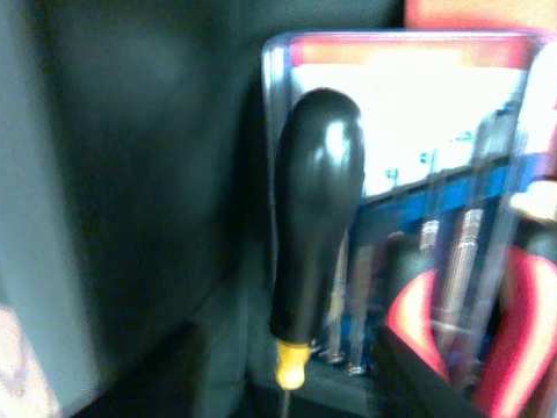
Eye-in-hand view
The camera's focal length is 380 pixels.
I need to line up with the screwdriver at <320, 158>. How far sideways? Use cm. Number only. Positive means right. Answer: 0.9
What advance is still needed to bring the fingertips level with the screwdriver at <320, 158>? Use cm. Number only. Answer: 2.3
Vertical misalignment, gripper frame, to the screwdriver at <320, 158>: how much and which way? Use cm. Number only. Use signs: + is up. Answer: 4.1
